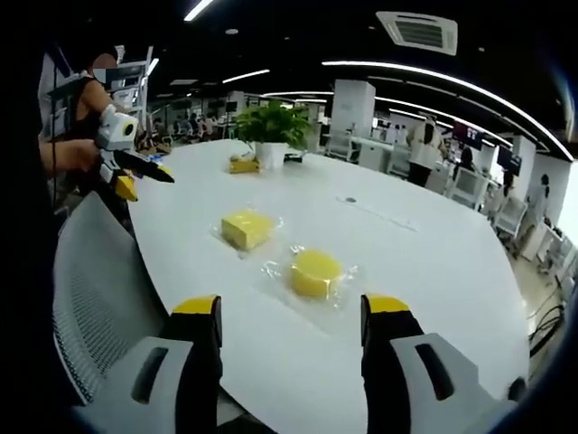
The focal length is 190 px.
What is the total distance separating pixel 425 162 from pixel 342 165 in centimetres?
185.1

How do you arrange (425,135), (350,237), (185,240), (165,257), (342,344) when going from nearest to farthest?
(342,344)
(165,257)
(185,240)
(350,237)
(425,135)

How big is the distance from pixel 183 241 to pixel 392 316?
406 millimetres

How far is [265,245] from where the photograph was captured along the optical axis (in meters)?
0.385

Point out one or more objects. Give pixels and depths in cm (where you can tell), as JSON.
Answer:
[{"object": "grey mesh chair", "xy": [99, 289]}, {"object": "square block", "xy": [246, 228], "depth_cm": 36.4}, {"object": "plant", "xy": [274, 127], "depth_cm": 73.4}, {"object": "round block", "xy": [315, 273], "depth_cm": 27.4}]

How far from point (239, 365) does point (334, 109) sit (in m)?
5.960

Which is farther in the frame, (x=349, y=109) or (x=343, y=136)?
(x=349, y=109)

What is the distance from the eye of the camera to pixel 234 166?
77.6 centimetres

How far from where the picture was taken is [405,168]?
2.713 m

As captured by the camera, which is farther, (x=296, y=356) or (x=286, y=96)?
(x=286, y=96)

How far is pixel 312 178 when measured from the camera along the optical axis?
802mm

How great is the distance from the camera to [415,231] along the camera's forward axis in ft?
1.530

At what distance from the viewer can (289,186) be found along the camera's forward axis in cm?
69.0

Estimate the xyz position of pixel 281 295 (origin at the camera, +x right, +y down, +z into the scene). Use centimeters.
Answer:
(-1.4, 12.6, 27.8)

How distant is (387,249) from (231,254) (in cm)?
34.0

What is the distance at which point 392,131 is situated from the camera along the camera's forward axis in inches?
183.04

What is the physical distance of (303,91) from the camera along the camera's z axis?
4934 millimetres

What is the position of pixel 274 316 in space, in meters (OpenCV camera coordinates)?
(-0.023, 0.145, 0.241)
